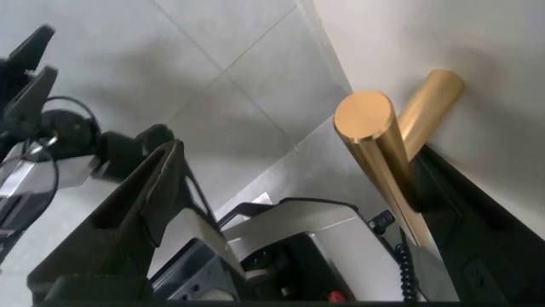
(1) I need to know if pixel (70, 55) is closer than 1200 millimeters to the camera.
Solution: Yes
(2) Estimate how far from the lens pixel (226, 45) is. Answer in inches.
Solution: 23.6
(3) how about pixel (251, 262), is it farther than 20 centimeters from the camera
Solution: Yes
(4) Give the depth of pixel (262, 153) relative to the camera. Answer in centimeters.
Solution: 88.1
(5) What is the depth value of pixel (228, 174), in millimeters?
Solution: 887
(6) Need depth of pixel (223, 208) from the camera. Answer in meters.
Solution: 0.987
